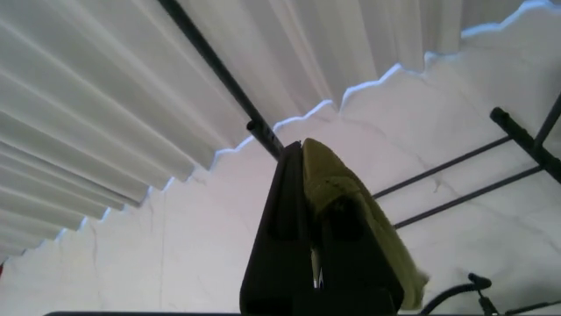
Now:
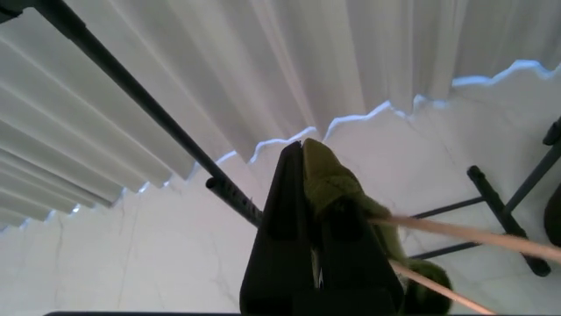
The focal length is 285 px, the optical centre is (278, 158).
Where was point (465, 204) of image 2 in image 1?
[493, 145]
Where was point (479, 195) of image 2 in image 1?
[505, 134]
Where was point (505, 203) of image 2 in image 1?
[534, 137]
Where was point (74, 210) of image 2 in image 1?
[105, 214]
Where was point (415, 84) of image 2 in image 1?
[424, 42]
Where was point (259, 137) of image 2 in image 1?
[276, 117]
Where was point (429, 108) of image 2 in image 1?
[441, 63]
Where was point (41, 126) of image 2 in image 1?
[69, 129]
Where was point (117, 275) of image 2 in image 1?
[155, 269]
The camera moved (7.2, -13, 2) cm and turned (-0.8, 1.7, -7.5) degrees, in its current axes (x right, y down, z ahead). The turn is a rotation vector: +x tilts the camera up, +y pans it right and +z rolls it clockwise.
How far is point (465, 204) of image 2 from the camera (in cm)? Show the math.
Match in image 1: (493, 145)
Lens distortion: small
Corrected for the turn = (493, 145) rotated by (0.8, -1.7, 7.5) degrees = (480, 168)
Shift in y = 168 - 204 = -36 px
Pixels from centre = 168 - 158 = 10 px
Depth = (focal length * move down - pixels from centre * move ahead) / shift = (285 * (-13) - 10 * 2) / (-36) = (-3705 - 20) / (-36) = -3725 / (-36) = 103.5 cm
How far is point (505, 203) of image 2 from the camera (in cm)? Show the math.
Match in image 1: (534, 137)
Lens distortion: small
Corrected for the turn = (534, 137) rotated by (0.8, -1.7, 7.5) degrees = (520, 166)
Shift in y = 166 - 203 = -37 px
Pixels from centre = 166 - 158 = 8 px
Depth = (focal length * move down - pixels from centre * move ahead) / shift = (285 * (-13) - 8 * 2) / (-37) = (-3705 - 16) / (-37) = -3721 / (-37) = 100.6 cm
